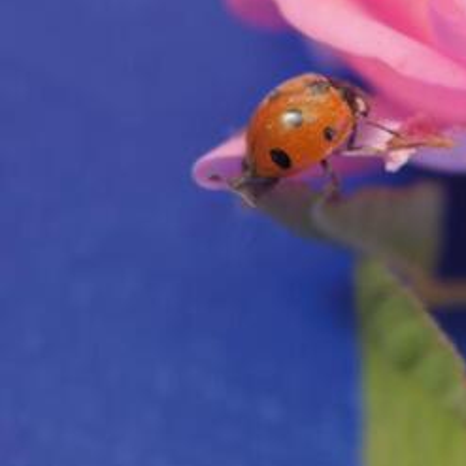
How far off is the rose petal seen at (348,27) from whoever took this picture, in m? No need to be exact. 0.11 m
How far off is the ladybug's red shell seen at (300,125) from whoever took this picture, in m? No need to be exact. 0.11 m
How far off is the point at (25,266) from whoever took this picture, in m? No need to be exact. 0.13 m
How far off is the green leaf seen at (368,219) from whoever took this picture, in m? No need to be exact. 0.13 m
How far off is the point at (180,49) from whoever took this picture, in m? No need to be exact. 0.14 m
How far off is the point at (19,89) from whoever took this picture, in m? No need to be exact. 0.14 m
